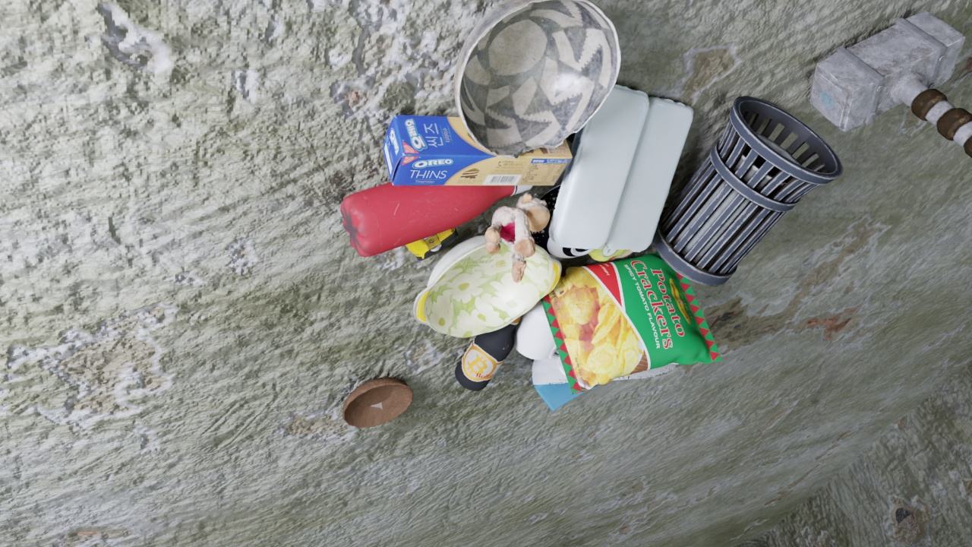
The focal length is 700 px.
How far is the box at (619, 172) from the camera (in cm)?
89.2
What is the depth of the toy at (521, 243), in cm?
86.2
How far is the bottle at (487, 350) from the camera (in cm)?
109.9
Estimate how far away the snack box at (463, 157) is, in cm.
78.3
